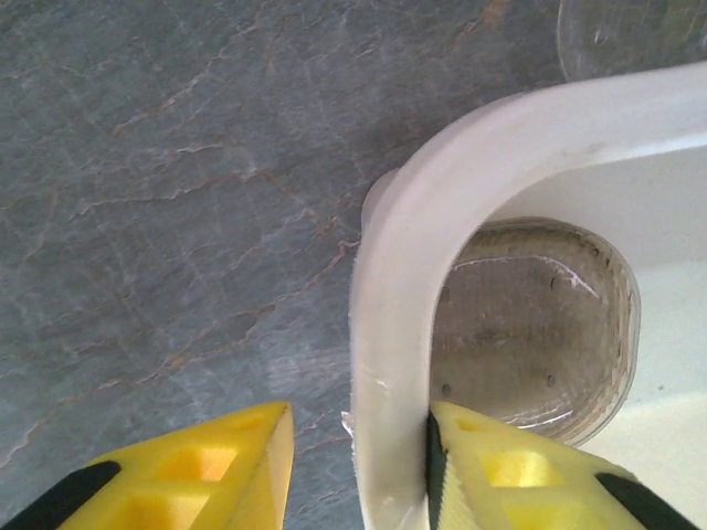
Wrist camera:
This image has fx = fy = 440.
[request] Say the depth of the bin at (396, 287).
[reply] ~0.091 meters
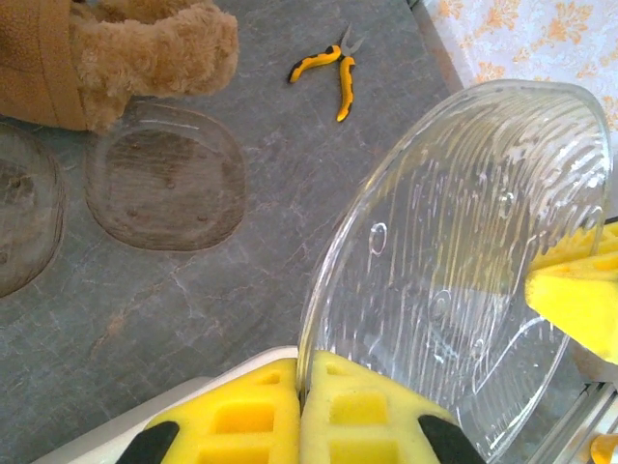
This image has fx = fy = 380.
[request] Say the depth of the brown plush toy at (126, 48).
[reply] ~0.271 meters
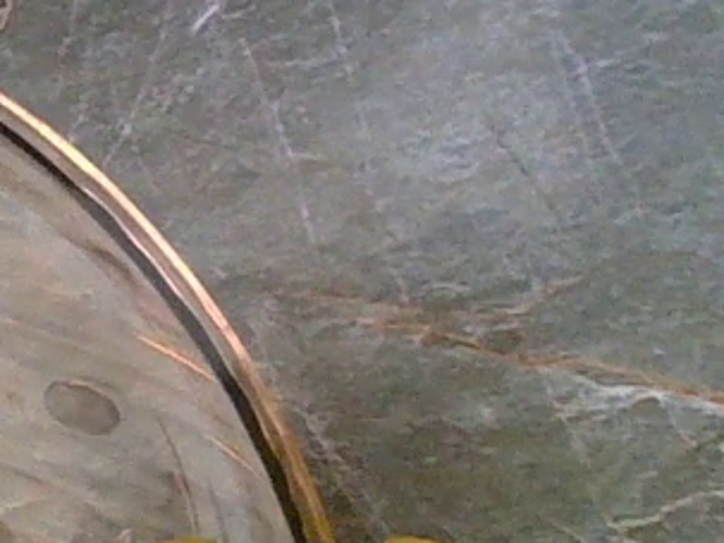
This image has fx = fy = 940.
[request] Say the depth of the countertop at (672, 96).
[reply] ~0.074 meters
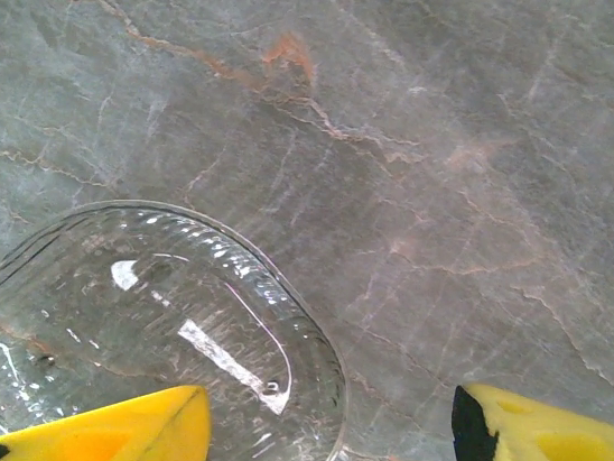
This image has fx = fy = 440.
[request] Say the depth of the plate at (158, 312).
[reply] ~0.175 meters
